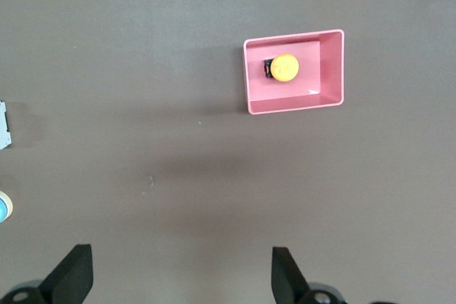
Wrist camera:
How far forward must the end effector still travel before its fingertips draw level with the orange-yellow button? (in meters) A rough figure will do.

0.28 m or so.

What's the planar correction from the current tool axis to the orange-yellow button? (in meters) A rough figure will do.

Just 0.13 m right and 0.13 m up.

